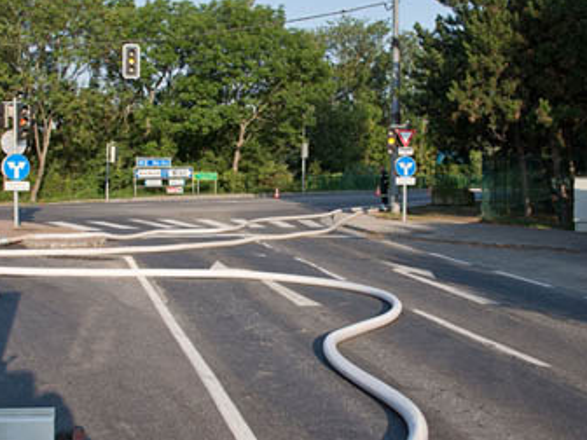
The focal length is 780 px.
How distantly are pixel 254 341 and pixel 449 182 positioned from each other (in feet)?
104

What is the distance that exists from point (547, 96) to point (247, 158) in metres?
36.8

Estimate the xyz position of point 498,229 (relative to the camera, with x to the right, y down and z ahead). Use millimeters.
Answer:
(6477, 294, 24735)

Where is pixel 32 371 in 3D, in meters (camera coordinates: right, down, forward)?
(-2.35, 1.35, 6.92)

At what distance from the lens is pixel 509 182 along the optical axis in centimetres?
2890

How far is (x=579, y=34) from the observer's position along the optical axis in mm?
24182

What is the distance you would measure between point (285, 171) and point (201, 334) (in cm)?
5145

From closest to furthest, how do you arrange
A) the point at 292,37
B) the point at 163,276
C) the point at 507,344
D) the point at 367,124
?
the point at 507,344 → the point at 163,276 → the point at 292,37 → the point at 367,124

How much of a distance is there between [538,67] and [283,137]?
3629 cm

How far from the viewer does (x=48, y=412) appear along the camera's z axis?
3.87 meters

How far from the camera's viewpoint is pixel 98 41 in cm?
4841

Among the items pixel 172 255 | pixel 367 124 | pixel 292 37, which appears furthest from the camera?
pixel 367 124

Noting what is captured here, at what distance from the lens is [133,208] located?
36090 mm

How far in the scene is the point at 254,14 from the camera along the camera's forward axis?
189 feet

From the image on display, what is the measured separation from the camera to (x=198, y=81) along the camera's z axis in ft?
183

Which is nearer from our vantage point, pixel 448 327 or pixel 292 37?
pixel 448 327

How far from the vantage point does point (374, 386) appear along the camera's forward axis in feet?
20.6

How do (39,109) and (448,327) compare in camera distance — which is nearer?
(448,327)

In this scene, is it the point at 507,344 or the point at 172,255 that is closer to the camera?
the point at 507,344

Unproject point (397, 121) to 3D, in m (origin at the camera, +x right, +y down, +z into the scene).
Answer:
(4.04, -3.86, 30.29)

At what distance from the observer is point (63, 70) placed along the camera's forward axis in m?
47.4

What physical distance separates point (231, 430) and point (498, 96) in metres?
23.1

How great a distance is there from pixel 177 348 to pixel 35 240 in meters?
11.1
